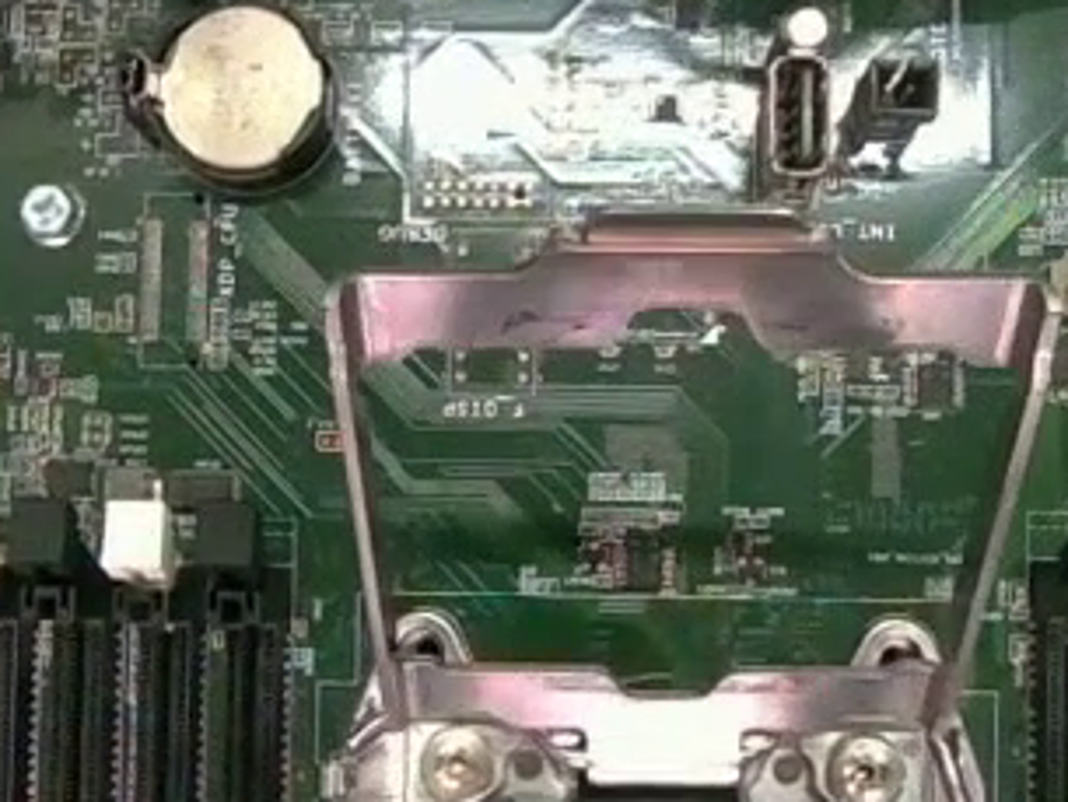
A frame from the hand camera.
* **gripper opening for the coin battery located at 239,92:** 0.9 in
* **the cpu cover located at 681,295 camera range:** 6.5 in
